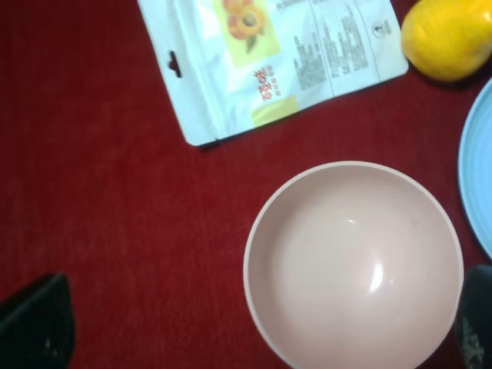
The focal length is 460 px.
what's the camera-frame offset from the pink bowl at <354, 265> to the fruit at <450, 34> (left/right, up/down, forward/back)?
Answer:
Right: 2.5 inches, then up: 6.9 inches, then back: 1.1 inches
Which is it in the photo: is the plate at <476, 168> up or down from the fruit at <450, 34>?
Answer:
Down
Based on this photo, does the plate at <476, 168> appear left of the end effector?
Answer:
Nope
